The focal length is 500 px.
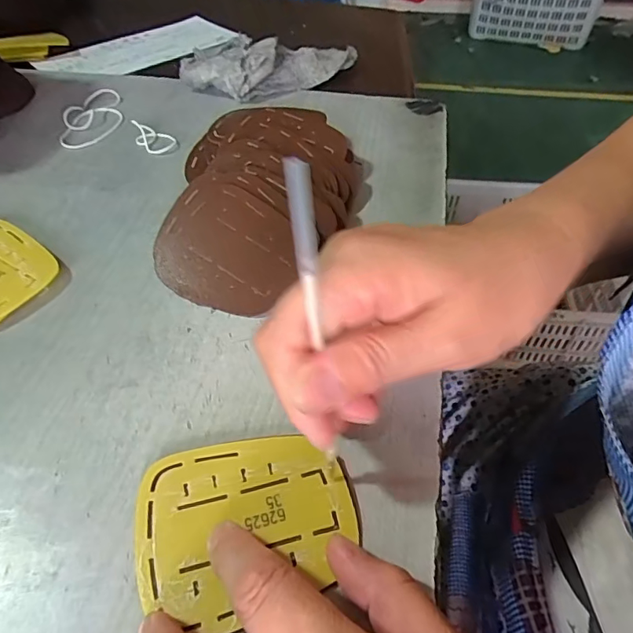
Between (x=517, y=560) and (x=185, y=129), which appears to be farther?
(x=185, y=129)

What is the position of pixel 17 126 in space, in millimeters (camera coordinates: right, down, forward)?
(-250, -159, 414)

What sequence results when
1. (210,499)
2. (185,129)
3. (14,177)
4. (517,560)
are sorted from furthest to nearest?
(185,129) → (14,177) → (517,560) → (210,499)

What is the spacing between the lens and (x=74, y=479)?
8.25 inches

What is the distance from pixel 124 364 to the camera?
0.820 feet

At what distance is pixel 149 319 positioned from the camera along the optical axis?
27.0 cm

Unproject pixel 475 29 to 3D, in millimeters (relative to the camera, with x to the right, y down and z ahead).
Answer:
(783, -1414, 2441)

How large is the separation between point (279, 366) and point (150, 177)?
258 millimetres

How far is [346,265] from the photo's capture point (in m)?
0.168

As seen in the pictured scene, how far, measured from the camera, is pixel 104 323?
269mm

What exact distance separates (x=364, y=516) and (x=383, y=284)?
0.097 meters

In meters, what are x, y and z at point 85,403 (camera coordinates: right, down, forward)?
(-0.109, 0.041, 0.233)

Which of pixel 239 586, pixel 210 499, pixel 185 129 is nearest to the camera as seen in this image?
pixel 239 586

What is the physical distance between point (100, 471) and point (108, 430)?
0.019 meters

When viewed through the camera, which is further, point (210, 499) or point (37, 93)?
point (37, 93)

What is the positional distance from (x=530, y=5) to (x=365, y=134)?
2.442 meters

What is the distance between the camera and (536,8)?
227.1 centimetres

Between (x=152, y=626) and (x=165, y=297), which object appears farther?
(x=165, y=297)

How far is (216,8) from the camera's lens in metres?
0.640

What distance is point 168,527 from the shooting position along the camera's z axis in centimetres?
19.4

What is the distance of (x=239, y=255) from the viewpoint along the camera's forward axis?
0.282 m

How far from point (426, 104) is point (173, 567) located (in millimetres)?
408

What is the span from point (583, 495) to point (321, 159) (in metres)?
0.252
